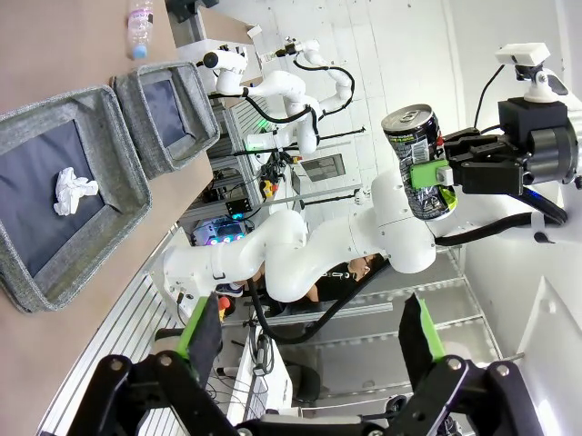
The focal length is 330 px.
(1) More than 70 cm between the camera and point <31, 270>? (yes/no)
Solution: no
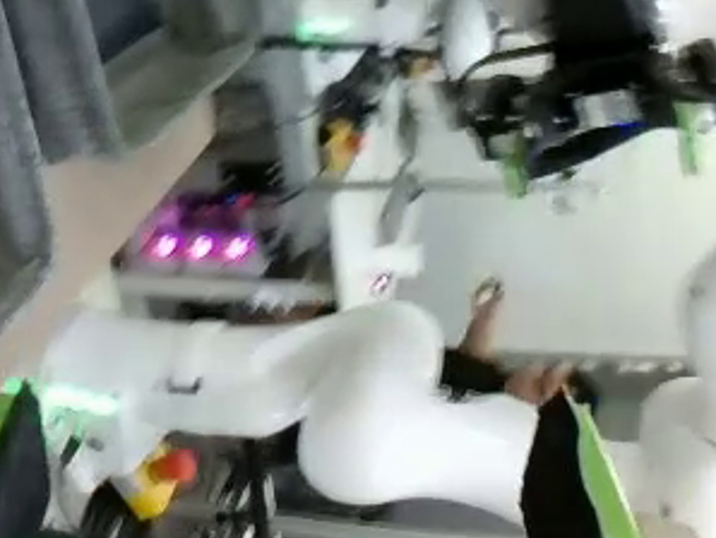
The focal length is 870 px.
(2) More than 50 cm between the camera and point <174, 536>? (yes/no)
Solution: yes
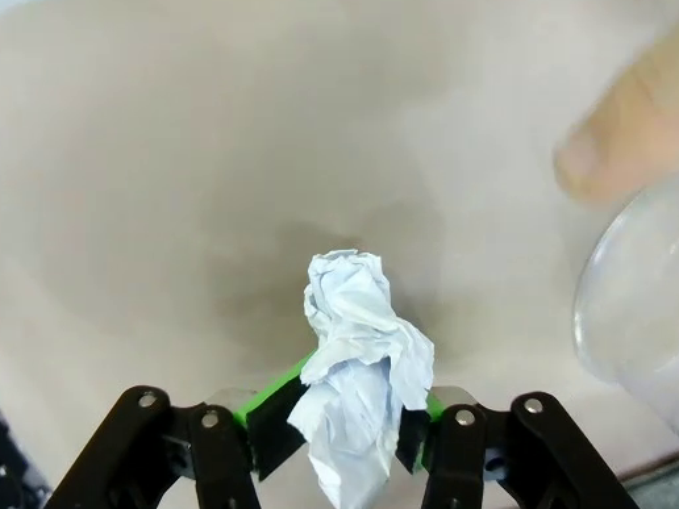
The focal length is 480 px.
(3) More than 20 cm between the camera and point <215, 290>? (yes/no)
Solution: no
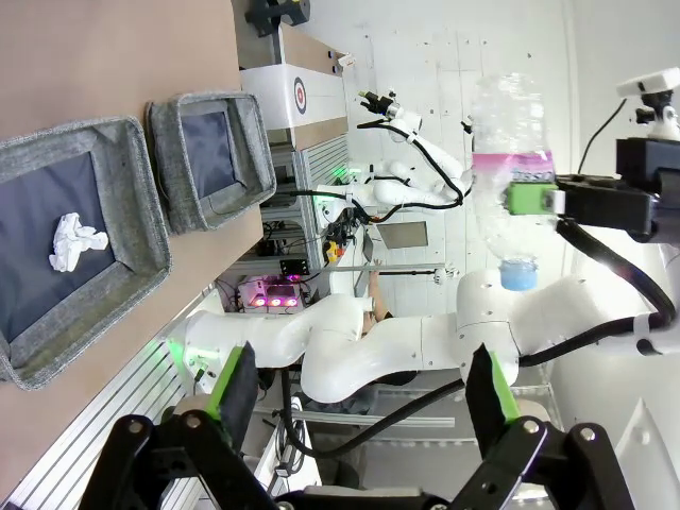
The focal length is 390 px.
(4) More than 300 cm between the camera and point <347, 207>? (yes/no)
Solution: no
